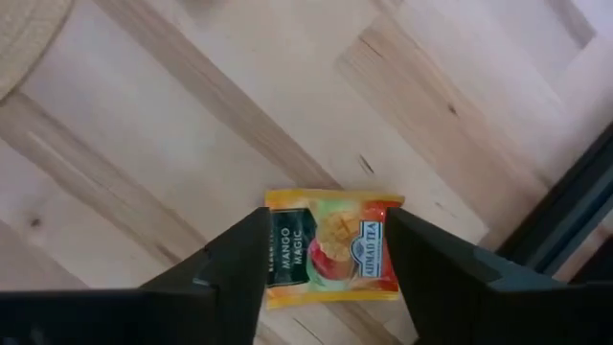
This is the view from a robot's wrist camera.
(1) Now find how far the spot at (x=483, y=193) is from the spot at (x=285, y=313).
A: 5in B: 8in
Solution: A
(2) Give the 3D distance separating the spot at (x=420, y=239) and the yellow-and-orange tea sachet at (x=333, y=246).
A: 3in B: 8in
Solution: A
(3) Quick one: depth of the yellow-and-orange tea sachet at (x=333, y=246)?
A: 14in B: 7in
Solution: B
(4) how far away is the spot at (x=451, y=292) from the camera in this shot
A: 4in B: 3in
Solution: B
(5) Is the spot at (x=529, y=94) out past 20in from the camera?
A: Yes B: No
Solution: B
